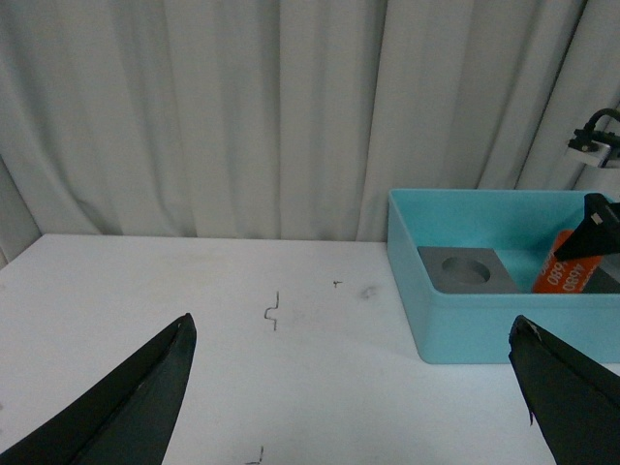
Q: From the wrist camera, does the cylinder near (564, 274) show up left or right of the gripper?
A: Going by the photo, right.
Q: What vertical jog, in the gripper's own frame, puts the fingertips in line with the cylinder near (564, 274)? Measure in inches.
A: It's 7.1 inches down in the gripper's frame.
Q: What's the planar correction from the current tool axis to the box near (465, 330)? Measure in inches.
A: Go 5.7 inches right and 7.9 inches down.
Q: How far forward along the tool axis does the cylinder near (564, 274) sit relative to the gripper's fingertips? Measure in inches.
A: The cylinder near (564, 274): 10.7 inches.
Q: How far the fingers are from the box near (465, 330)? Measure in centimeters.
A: That's about 32.3 centimeters.
